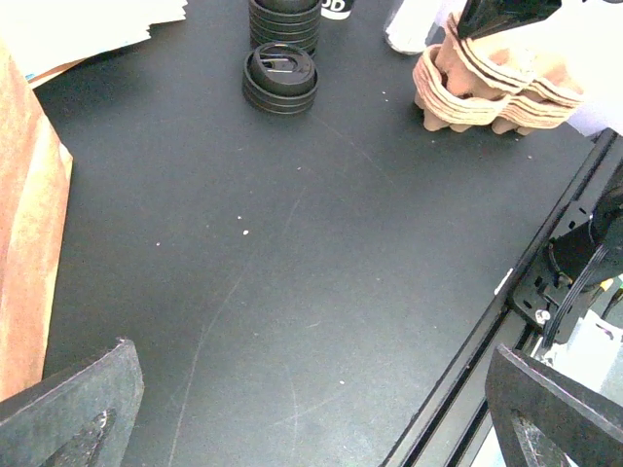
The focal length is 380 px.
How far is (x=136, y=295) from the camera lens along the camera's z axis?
31.8 centimetres

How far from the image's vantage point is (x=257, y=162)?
0.41m

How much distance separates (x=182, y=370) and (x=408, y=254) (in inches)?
9.56

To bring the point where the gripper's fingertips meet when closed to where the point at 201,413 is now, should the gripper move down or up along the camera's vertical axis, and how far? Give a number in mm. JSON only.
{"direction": "down", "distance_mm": 103}

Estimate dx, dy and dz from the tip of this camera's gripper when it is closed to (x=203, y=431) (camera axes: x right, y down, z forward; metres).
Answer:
(-0.083, 0.114, 0.188)

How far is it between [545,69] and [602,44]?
132 millimetres

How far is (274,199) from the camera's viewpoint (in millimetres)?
393

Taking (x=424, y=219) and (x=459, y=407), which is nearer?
(x=459, y=407)

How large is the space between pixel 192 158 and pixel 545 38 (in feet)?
1.55

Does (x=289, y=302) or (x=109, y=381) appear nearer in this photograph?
(x=109, y=381)

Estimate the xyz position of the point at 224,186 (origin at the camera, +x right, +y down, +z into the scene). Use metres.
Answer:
(-0.090, -0.051, 0.387)

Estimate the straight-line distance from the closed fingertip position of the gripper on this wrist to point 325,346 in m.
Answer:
0.25

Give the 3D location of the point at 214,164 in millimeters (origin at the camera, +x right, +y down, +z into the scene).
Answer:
(-102, -74, 396)

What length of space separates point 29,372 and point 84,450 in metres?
0.23

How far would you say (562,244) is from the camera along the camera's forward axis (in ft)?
1.35

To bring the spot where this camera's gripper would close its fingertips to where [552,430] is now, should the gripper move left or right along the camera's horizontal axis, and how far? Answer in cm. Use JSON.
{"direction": "right", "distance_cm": 4.4}

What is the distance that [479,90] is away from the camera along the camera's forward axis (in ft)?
1.39

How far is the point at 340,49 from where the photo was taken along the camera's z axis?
1.748ft

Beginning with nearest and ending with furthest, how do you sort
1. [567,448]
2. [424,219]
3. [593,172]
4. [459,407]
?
[567,448] → [459,407] → [424,219] → [593,172]

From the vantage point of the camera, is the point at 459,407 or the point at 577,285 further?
the point at 577,285

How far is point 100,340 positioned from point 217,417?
110mm

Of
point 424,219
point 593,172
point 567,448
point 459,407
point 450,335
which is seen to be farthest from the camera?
point 593,172

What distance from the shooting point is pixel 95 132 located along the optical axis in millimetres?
380

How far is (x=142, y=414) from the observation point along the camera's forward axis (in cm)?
28.0

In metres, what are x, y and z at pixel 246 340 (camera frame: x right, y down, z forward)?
(-0.056, 0.088, 0.322)

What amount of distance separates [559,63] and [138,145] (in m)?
0.52

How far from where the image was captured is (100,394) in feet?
0.26
